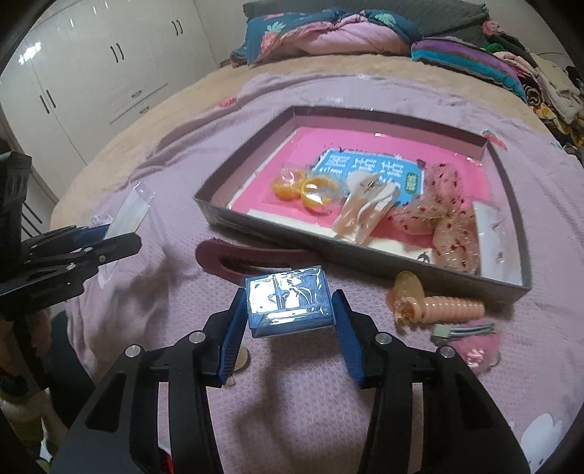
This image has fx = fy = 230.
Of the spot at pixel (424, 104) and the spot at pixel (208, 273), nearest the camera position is the spot at pixel (208, 273).
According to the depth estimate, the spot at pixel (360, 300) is 151 mm from the camera.
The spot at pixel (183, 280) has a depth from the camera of 195 mm.
